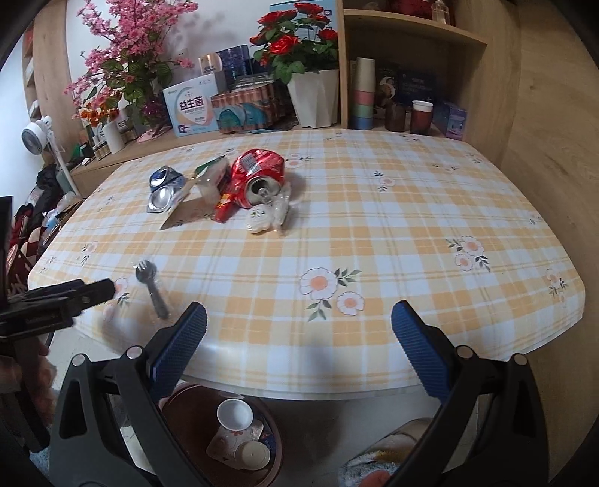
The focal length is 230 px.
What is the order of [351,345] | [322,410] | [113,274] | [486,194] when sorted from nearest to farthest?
1. [351,345]
2. [113,274]
3. [486,194]
4. [322,410]

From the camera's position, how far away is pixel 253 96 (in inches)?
23.36

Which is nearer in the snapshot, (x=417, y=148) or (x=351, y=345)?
(x=351, y=345)

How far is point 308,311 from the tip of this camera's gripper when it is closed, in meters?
0.09

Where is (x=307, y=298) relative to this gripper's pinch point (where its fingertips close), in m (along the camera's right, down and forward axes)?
(0.006, 0.021, 0.091)

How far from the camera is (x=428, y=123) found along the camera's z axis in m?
0.56

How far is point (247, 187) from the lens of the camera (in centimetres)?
29.7

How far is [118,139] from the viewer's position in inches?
37.33

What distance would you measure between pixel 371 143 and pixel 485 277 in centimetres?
39.1

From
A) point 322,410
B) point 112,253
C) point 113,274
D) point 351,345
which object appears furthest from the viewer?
point 322,410

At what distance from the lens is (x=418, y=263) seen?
0.777 ft

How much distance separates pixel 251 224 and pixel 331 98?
0.53 metres

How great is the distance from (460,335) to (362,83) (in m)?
0.65

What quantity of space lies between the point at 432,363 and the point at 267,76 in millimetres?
906

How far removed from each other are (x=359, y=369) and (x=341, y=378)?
1.6 cm

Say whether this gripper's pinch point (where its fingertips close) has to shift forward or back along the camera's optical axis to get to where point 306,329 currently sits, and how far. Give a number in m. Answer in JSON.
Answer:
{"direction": "forward", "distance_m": 0.068}

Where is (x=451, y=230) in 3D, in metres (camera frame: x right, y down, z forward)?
(0.209, -0.013, 0.269)

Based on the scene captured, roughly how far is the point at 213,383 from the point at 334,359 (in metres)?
0.12

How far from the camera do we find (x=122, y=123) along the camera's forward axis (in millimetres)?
968

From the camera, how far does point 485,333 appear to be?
163 millimetres

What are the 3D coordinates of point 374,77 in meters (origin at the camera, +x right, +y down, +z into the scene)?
(0.215, -0.469, 0.520)

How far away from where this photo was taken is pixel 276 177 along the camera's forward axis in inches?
11.99

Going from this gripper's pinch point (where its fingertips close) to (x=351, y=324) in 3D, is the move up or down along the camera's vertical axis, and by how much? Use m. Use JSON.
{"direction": "down", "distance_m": 0.040}

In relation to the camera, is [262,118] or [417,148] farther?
[262,118]

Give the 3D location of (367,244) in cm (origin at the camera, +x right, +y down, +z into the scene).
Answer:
(8.0, 0.5, 26.4)

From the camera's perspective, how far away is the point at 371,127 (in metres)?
0.64

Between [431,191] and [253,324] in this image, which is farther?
[431,191]
